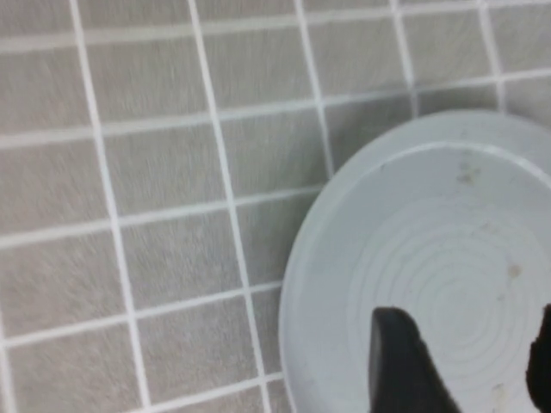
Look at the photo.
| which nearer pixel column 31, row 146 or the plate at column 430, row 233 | pixel column 31, row 146 |
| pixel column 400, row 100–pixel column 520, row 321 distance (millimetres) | 135 |
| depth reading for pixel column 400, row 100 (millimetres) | 268 |
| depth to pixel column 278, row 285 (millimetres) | 246 |
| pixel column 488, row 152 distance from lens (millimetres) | 279 |
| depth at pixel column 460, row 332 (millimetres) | 271 |
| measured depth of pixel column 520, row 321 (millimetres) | 281 |
